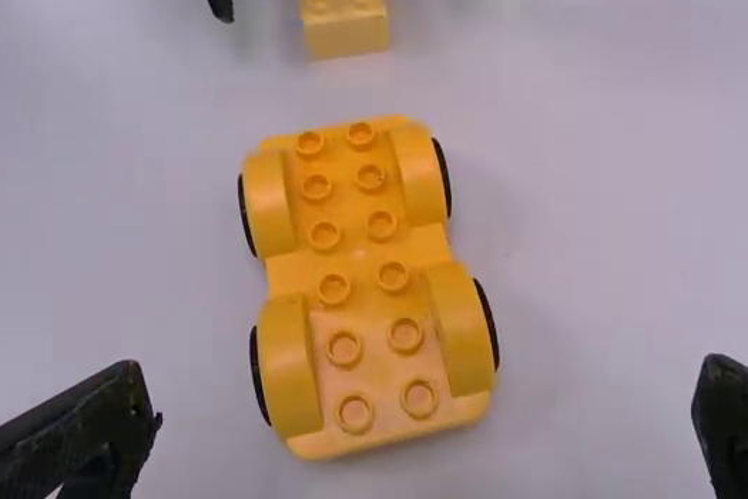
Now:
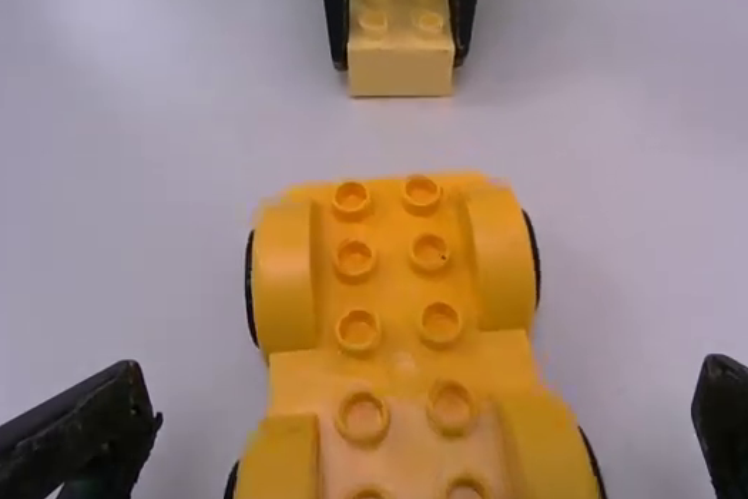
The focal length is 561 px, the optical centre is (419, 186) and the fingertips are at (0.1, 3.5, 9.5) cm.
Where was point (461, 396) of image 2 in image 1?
[399, 269]
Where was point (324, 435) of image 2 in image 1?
[309, 304]
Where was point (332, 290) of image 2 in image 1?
[303, 210]
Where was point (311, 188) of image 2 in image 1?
[279, 139]
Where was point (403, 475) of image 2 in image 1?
[363, 322]
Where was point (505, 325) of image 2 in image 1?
[426, 222]
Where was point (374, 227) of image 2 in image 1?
[328, 163]
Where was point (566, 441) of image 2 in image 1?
[462, 288]
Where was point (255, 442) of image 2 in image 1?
[265, 312]
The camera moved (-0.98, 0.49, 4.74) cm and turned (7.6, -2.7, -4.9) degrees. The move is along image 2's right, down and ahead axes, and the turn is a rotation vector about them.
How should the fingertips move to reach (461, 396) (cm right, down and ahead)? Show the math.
Same point in image 1: (399, 269)
Lens distortion: small
Corrected for the turn = (399, 269) rotated by (-7.6, 2.7, 4.9) degrees = (415, 346)
Shift in y = 346 - 396 = -50 px
Pixels from centre = 346 - 186 = 160 px
Depth = (focal length * move down - pixels from centre * move ahead) / shift = (561 * 0.49 - 160 * 4.74) / (-50) = (274.89 - 758.4) / (-50) = -483.51 / (-50) = 9.7 cm
Right of the camera = (x - centre x) * depth / focal length = (461 - 419) * 9.7 / 561 = 0.7 cm
Down from the camera = (y - centre y) * depth / focal length = (396 - 186) * 9.7 / 561 = 3.6 cm
Offset = (right, down, depth) - fingertips = (0.7, 3.6, 9.7) - (0.1, 3.5, 9.5) = (0.6, 0.1, 0.2) cm
If I closed now, would that point be between the fingertips? yes
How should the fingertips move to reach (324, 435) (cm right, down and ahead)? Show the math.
Same point in image 1: (309, 304)
Lens distortion: small
Corrected for the turn = (309, 304) rotated by (-7.6, 2.7, 4.9) degrees = (320, 374)
Shift in y = 374 - 435 = -61 px
Pixels from centre = 374 - 186 = 188 px
Depth = (focal length * move down - pixels from centre * move ahead) / shift = (561 * 0.49 - 188 * 4.74) / (-61) = (274.89 - 891.12) / (-61) = -616.23 / (-61) = 10.1 cm
Right of the camera = (x - centre x) * depth / focal length = (324 - 419) * 10.1 / 561 = -1.7 cm
Down from the camera = (y - centre y) * depth / focal length = (435 - 186) * 10.1 / 561 = 4.5 cm
Offset = (right, down, depth) - fingertips = (-1.7, 4.5, 10.1) - (0.1, 3.5, 9.5) = (-1.8, 1.0, 0.6) cm
If I closed now, would that point be between the fingertips? maybe
